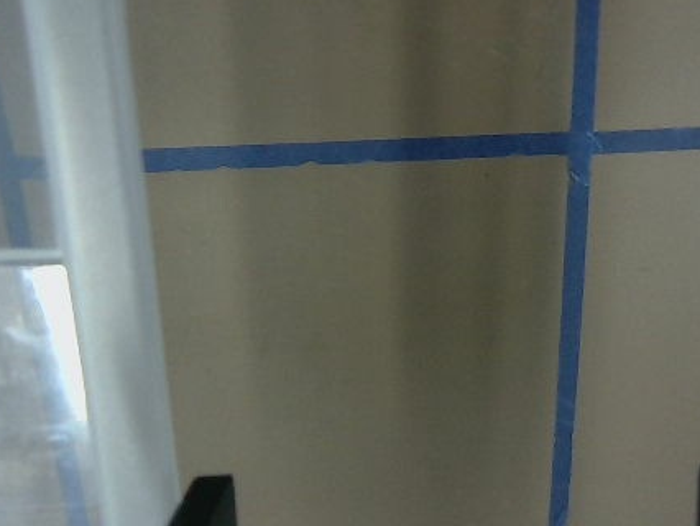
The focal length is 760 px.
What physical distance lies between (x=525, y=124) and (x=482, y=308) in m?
0.088

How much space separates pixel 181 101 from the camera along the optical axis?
309mm

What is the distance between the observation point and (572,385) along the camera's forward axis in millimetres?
365

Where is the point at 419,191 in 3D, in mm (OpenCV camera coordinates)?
(30, -31, 325)

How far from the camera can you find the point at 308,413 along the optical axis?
1.211 ft

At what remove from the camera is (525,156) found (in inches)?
12.55

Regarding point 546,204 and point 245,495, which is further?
point 245,495

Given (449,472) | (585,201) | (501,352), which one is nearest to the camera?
(585,201)

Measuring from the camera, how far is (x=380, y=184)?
324 mm

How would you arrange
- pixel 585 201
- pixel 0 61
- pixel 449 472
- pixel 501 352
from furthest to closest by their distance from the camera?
pixel 449 472, pixel 501 352, pixel 585 201, pixel 0 61

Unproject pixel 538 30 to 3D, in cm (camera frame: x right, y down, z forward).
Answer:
(7.6, -9.4, 29.8)

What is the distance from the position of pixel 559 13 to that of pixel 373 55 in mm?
77

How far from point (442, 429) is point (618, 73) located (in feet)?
0.612

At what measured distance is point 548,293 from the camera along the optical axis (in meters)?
0.345

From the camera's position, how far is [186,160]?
0.319 meters

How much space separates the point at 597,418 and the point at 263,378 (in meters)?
0.163

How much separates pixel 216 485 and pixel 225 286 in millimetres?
204

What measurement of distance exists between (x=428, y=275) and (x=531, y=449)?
0.361 ft

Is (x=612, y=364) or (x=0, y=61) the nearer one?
(x=0, y=61)

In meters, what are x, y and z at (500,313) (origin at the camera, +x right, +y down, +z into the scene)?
(0.069, 0.023, 0.349)

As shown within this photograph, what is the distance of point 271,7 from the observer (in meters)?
0.294

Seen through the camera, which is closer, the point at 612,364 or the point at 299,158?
the point at 299,158

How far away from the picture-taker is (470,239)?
1.096 feet
